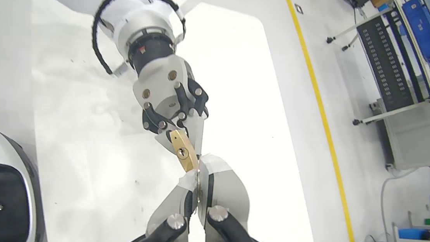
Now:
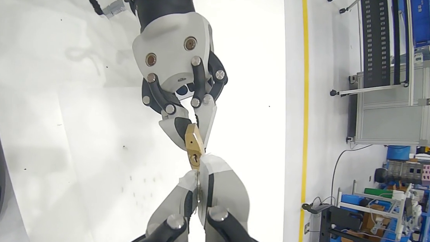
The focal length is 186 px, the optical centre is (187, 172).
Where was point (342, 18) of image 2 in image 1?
[346, 54]
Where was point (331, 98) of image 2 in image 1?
[356, 127]
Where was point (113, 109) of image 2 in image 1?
[127, 150]
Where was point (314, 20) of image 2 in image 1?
[318, 62]
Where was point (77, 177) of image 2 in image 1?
[96, 208]
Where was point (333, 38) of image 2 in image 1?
[341, 73]
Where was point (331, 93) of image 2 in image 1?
[354, 123]
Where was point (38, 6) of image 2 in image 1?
[72, 81]
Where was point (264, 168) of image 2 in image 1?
[281, 196]
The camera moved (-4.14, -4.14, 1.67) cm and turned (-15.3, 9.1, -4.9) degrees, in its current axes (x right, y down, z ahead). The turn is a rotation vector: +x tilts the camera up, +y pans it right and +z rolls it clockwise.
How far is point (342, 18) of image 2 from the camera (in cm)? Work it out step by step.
Same point in image 1: (346, 54)
Lens distortion: too large to triangulate
Depth ≈ 228.4 cm
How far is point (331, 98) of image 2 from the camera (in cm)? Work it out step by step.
Same point in image 1: (356, 127)
Lens distortion: too large to triangulate
Depth ≈ 224.7 cm
